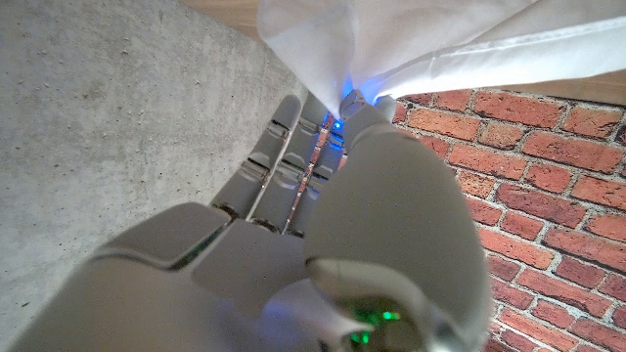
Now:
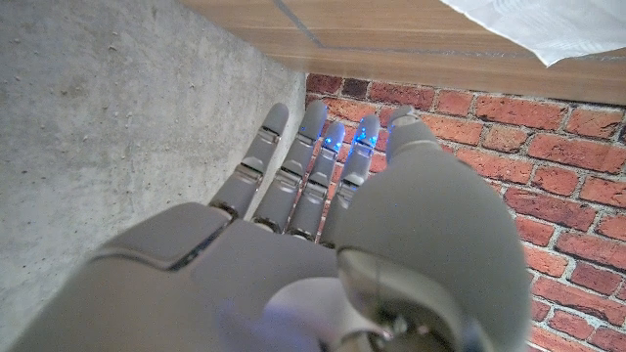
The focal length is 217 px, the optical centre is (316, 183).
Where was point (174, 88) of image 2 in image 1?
[181, 85]
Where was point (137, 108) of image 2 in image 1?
[148, 105]
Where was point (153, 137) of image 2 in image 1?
[163, 132]
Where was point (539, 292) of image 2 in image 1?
[524, 283]
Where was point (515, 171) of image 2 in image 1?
[509, 167]
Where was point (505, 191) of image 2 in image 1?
[498, 186]
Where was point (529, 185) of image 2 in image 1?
[522, 181]
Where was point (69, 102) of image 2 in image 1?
[90, 103]
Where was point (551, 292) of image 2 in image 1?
[535, 283]
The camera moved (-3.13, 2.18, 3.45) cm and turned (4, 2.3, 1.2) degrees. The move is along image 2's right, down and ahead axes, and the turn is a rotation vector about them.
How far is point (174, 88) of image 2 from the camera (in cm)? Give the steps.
Match in image 1: (181, 85)
Lens distortion: small, but non-square pixels can throw off triangulation
Depth ≈ 45.5 cm
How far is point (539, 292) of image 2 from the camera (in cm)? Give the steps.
Match in image 1: (524, 283)
Lens distortion: small, but non-square pixels can throw off triangulation
Depth ≈ 60.5 cm
